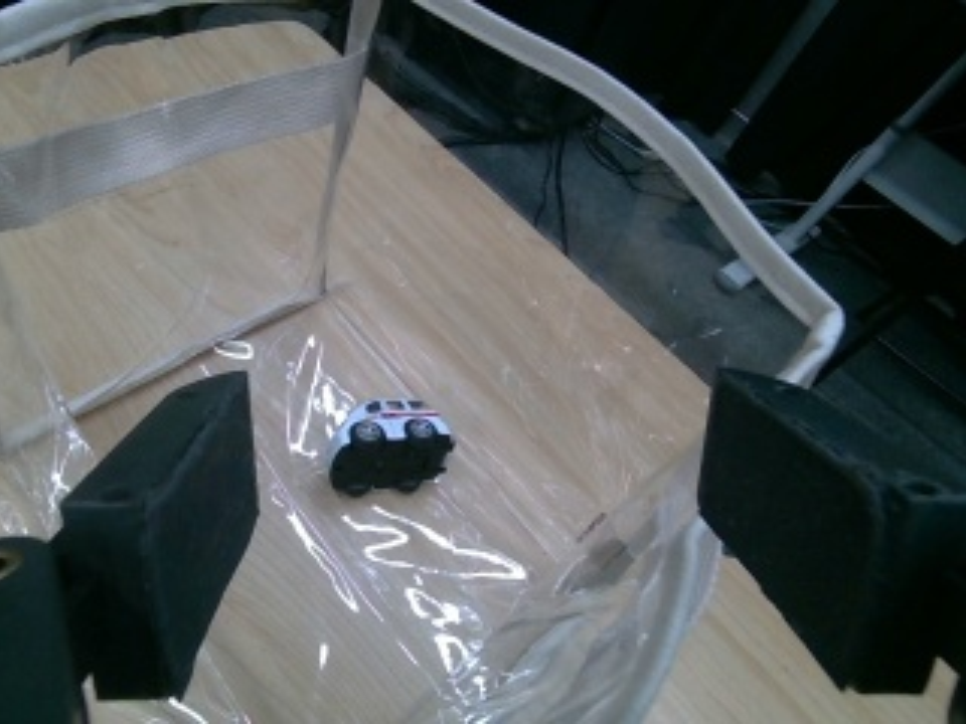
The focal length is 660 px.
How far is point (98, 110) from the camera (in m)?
0.47
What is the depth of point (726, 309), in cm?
201.5
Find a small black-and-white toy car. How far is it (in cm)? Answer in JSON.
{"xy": [387, 444], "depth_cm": 32.5}
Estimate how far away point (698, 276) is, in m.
2.08
